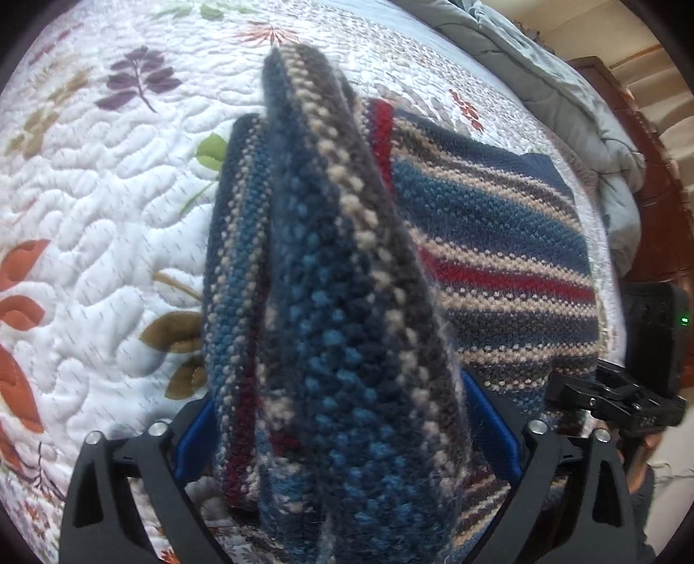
how far point [549, 148] from point [149, 415]
In millimeters, please. Tell me briefly.
Point [549, 148] and point [149, 415] are 787 mm apart.
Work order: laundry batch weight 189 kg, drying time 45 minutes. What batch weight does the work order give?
The work order gives a batch weight of 189 kg.
At what distance from the camera does point [551, 152] appear? In millimeters, please. Tell me briefly.
The distance from the camera to point [551, 152] is 456 mm.
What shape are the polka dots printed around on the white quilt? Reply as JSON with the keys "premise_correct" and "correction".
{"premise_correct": false, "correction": "The white quilt is printed with leaves and plant sprigs, not polka dots."}
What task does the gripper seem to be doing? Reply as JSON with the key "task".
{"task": "handling or folding a knitted textile on a bed"}
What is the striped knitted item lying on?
It is lying on a white quilted bedspread.
Which one is deeper in the image, point [214, 455] or the small striped knit sweater near [491, 243]? Use a full sentence.
Between the small striped knit sweater near [491, 243] and point [214, 455], the greater distance from the camera belongs to the small striped knit sweater near [491, 243].
